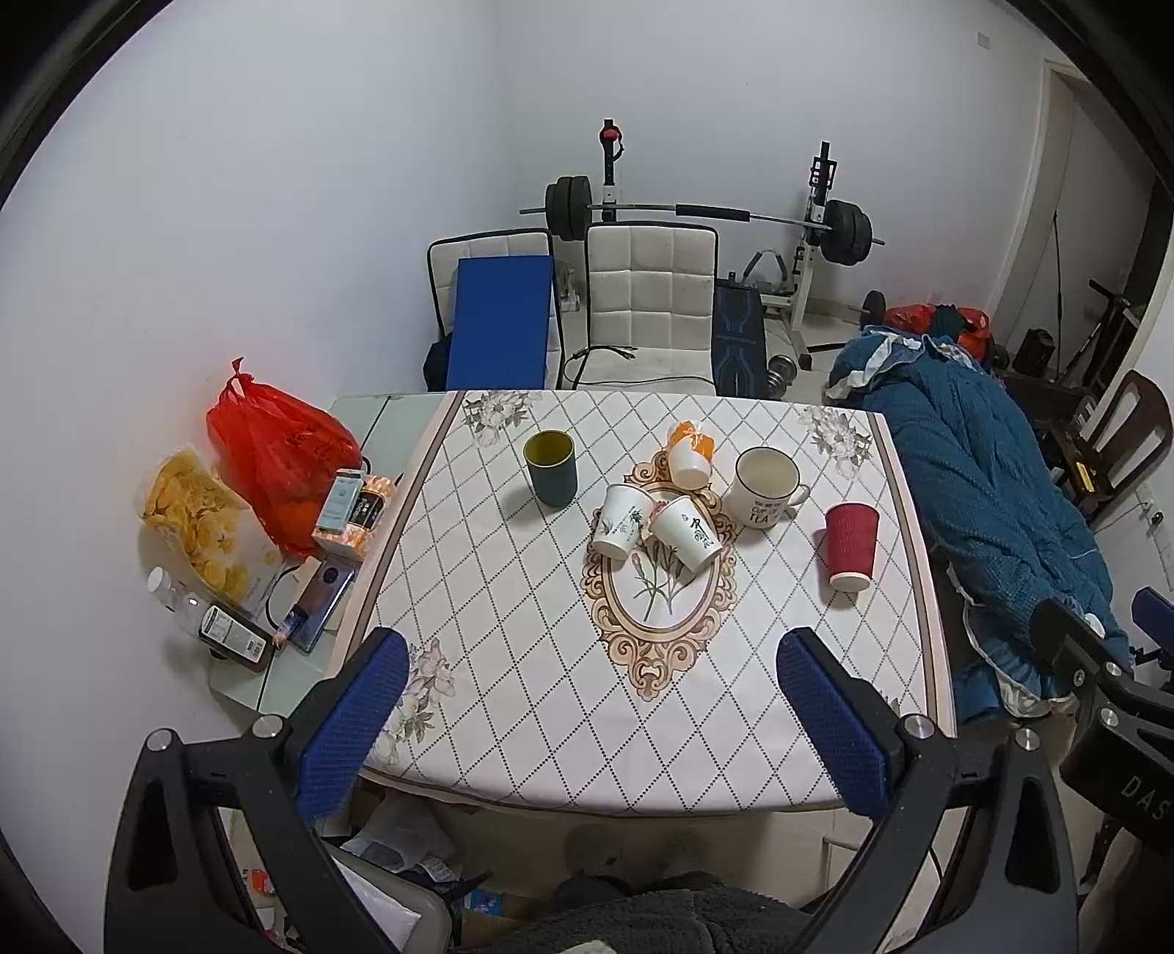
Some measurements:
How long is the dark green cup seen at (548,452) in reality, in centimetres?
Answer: 11.3 cm
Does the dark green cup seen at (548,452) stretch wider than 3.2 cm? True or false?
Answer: true
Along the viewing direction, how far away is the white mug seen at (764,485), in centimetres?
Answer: 58.4 cm
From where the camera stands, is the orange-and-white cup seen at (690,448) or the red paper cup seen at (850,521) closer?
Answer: the red paper cup
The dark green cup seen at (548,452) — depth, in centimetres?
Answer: 64.8 cm
